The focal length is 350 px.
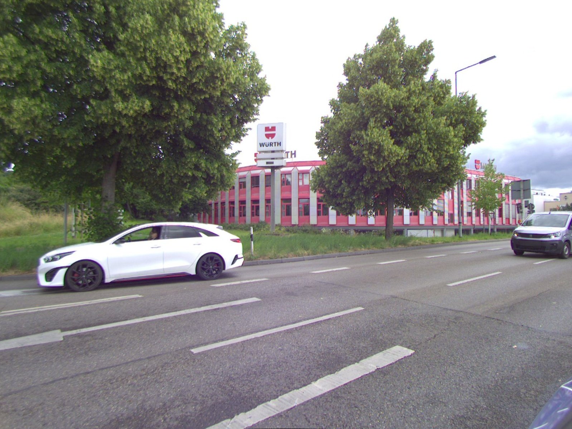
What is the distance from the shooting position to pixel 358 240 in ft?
52.4

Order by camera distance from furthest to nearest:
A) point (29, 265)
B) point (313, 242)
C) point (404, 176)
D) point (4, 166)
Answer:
point (404, 176) → point (313, 242) → point (4, 166) → point (29, 265)

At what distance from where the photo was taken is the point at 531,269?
9.85 metres

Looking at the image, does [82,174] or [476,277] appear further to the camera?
[82,174]

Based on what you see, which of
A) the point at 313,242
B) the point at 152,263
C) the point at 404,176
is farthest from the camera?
the point at 404,176

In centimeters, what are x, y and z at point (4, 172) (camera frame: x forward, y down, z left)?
(1076, -123, 851)

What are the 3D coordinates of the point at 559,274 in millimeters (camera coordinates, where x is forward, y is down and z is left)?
(9095, 1475, -7017)

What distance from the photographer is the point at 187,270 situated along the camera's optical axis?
27.4ft

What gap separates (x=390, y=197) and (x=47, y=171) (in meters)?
16.7

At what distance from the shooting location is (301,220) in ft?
132

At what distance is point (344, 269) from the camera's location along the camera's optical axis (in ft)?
32.1

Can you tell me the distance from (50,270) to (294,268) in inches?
234

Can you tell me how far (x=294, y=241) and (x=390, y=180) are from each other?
698cm

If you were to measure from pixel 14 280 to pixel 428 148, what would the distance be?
646 inches

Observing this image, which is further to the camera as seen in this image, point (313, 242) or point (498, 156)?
point (498, 156)

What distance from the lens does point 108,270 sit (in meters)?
7.54

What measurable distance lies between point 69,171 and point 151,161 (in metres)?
3.17

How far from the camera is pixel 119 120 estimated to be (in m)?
9.39

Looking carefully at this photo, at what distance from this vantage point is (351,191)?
1893cm

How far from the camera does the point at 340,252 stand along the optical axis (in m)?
14.5

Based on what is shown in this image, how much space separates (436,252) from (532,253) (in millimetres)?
3904

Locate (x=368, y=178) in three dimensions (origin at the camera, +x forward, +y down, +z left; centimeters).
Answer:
(1745, -169, -408)

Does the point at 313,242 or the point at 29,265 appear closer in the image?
the point at 29,265
